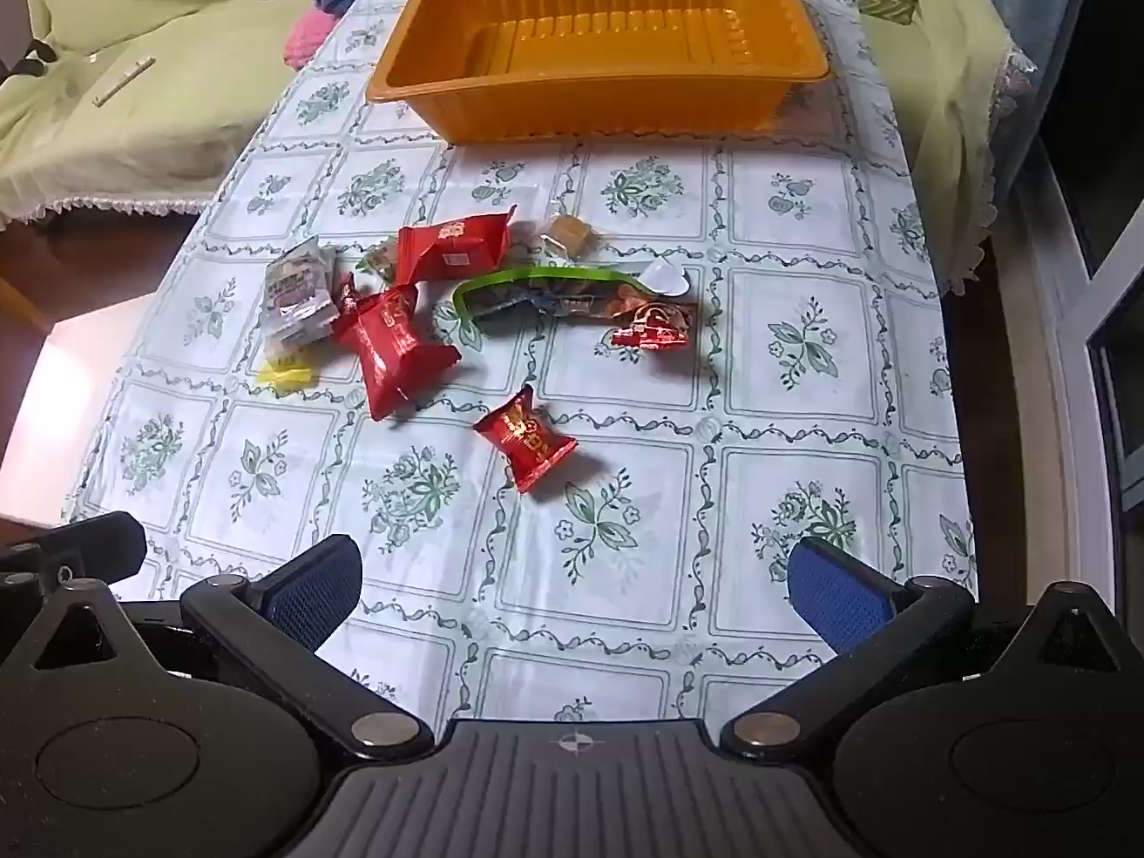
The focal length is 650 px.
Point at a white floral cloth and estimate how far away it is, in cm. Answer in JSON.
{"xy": [795, 341], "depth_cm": 30.9}
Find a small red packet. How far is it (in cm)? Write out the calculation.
Pixel: (527, 437)
Opposite edges: (498, 407), (550, 469)
Size in the image = sqrt((550 - 498)**2 + (469 - 407)**2) = 81 px
Physical size ~ 3.7 cm
Depth = focal length * physical size / size in the image = 650 * 3.7 / 81 = 29.7 cm
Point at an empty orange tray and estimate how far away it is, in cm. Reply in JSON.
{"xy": [595, 37], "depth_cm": 45.7}
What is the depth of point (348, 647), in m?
0.259
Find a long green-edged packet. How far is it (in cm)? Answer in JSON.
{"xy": [567, 298], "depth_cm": 31.2}
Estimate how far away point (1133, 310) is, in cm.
81.7
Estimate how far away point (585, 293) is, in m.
0.310
